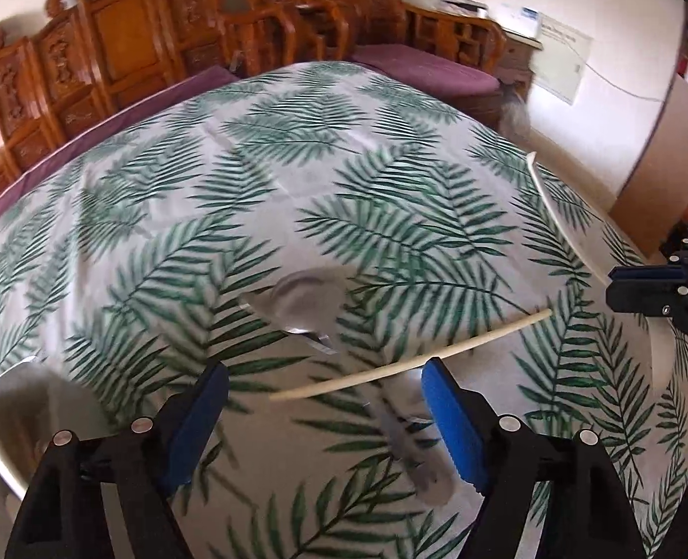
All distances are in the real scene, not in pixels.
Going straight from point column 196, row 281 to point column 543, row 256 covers 0.268 m.
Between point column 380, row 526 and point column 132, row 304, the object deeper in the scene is point column 132, row 304.
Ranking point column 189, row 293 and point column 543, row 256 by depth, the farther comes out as point column 543, row 256.
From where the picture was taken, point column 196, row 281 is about 0.190 m away.
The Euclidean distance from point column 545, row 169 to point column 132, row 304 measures 0.447 m.
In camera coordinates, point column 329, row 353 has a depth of 0.166 m.
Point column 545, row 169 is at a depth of 0.300 m.
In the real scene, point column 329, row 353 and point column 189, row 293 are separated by 0.102 m, point to point.
